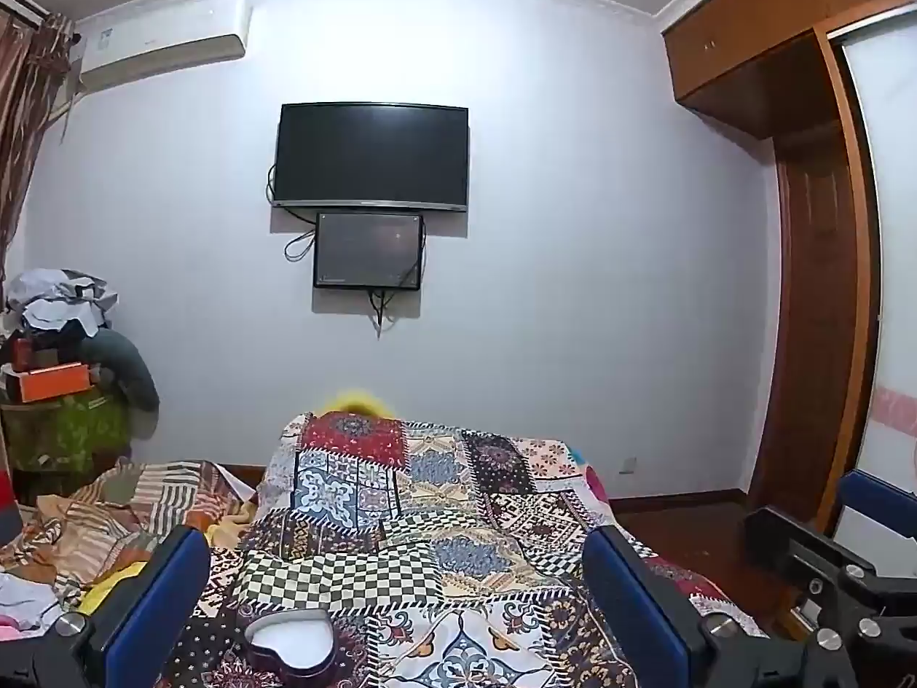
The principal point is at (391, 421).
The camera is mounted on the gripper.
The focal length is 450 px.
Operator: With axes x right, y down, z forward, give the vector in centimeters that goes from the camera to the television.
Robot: (-8.9, -92.8, 149.8)
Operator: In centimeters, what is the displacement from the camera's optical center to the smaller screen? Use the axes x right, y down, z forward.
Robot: (-10.3, -56.0, 157.7)
